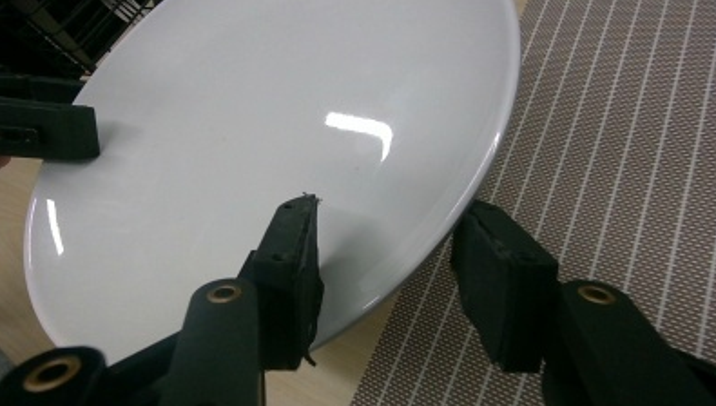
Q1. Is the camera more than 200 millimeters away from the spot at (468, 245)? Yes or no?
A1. No.

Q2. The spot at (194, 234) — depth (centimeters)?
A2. 15 centimeters.

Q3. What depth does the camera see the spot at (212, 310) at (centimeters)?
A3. 6 centimeters.

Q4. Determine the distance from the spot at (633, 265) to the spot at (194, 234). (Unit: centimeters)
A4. 18 centimeters.

